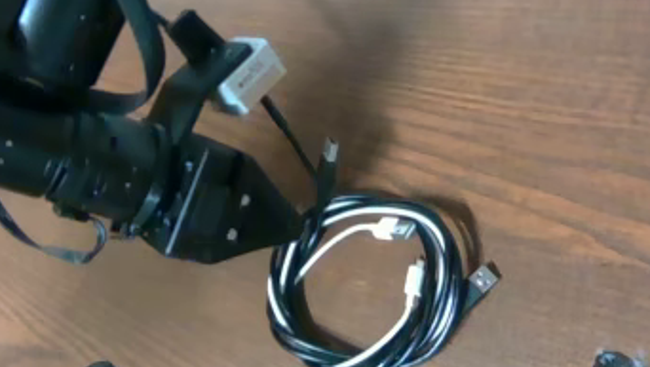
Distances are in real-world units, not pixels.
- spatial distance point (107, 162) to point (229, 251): 8.9 centimetres
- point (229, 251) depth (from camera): 36.2 centimetres
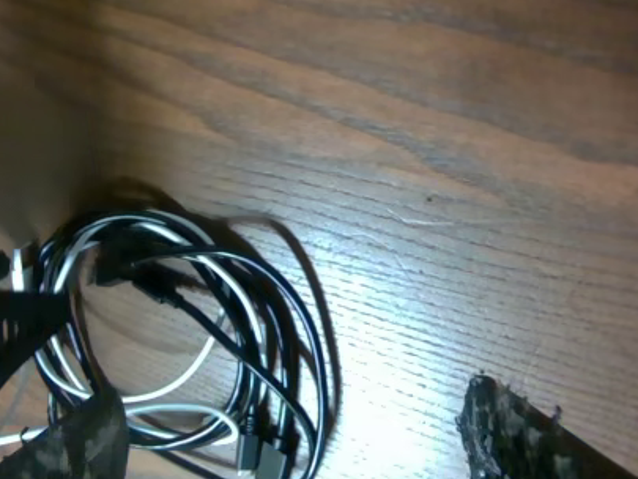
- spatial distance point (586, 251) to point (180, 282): 16.2 centimetres
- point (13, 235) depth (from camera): 26.0 centimetres
